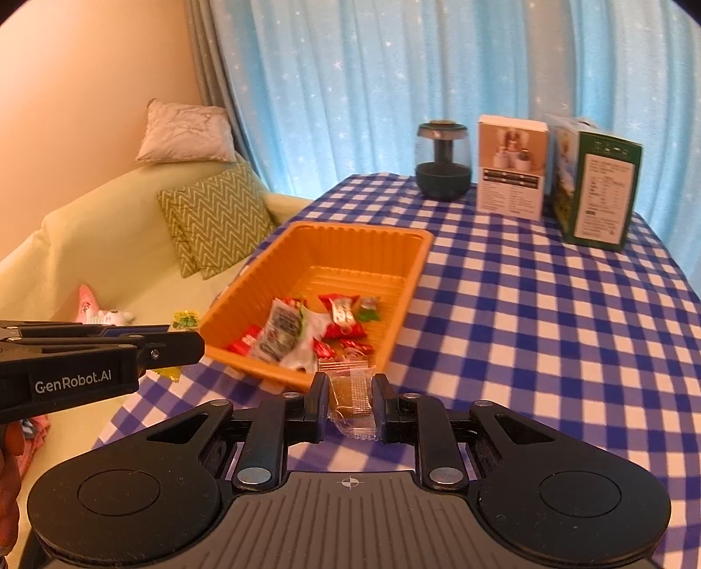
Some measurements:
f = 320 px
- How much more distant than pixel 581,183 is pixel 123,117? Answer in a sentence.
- Pixel 123,117 is farther by 64.2 centimetres.
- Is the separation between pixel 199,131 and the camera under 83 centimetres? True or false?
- false
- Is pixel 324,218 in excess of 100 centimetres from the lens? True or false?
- false
